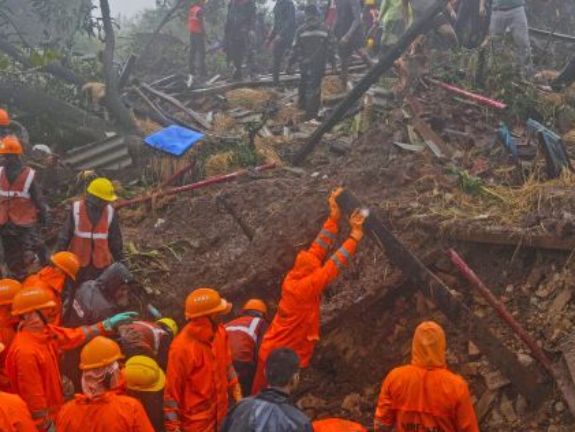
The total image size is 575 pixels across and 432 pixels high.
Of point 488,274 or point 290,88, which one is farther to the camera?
point 290,88

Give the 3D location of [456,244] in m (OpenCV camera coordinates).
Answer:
(1.72, 0.28, 6.67)

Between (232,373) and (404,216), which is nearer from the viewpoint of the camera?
(232,373)

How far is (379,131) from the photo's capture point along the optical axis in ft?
29.7

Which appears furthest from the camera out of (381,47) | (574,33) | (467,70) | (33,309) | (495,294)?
(574,33)

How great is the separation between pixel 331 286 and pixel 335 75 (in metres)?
6.96

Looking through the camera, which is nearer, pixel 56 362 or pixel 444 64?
pixel 56 362

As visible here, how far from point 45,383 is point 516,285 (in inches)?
166

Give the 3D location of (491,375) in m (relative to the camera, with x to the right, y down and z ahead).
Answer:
(1.74, 1.36, 5.68)

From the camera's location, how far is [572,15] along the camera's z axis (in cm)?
2017

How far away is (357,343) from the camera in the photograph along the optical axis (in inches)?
259

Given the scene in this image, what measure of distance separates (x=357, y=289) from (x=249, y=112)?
6.63 meters

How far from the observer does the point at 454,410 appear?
413cm

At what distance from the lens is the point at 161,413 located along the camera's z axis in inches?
223

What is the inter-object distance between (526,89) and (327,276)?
17.8 feet

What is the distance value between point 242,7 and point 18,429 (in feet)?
40.2

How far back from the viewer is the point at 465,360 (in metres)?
5.93

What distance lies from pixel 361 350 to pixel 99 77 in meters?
8.31

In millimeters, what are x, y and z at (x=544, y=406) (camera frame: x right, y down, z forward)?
(2051, 1518, 5294)

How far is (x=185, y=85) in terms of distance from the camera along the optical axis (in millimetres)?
14760

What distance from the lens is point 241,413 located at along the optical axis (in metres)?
3.96

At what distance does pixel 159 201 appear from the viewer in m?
9.42

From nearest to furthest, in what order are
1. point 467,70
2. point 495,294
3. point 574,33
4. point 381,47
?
point 495,294, point 467,70, point 381,47, point 574,33
